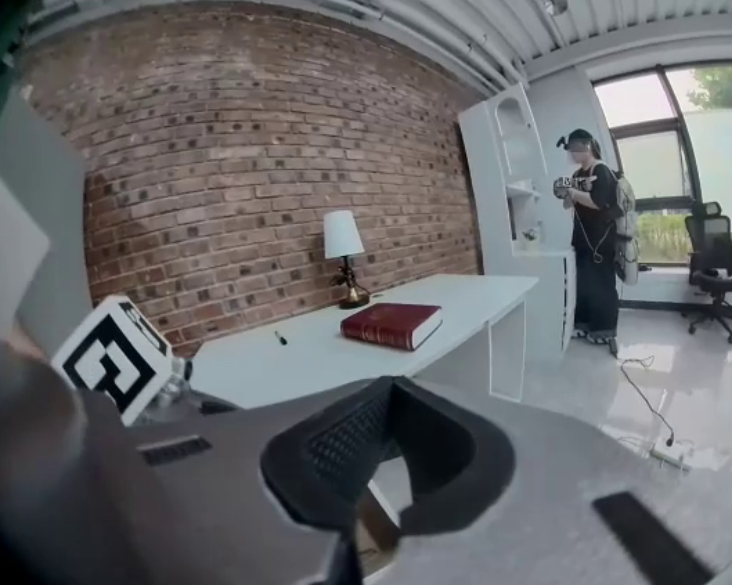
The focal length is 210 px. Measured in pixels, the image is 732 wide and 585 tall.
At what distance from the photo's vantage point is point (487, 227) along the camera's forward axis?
50.71 inches

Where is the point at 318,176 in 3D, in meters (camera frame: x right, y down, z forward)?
(-0.221, -0.513, 0.846)

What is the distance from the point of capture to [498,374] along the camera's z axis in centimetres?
92.4

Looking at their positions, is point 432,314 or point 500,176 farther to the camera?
point 500,176

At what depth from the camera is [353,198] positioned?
938 mm

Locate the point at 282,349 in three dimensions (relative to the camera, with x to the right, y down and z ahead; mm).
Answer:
(-228, 156, 556)

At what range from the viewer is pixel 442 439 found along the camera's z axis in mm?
70

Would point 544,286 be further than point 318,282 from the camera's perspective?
Yes

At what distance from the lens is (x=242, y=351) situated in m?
0.572

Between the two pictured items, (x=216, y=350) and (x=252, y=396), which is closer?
(x=252, y=396)

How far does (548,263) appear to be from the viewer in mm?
986

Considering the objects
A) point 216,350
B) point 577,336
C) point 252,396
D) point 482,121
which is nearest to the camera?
point 252,396

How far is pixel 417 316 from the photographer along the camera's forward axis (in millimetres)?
478

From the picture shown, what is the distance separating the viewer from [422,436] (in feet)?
0.269

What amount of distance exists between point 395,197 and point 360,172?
0.234 metres

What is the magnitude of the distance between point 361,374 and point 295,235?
66.2cm

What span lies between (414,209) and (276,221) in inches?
29.61

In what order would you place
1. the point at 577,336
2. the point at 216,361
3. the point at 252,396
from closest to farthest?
1. the point at 252,396
2. the point at 216,361
3. the point at 577,336

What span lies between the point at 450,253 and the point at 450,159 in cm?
70.7

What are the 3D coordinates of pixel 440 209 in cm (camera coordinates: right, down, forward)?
(48.1, -54.1, 122.8)

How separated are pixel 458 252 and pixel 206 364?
1.466 metres

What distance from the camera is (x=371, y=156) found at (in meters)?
0.956

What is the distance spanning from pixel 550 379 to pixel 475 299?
97.0 centimetres
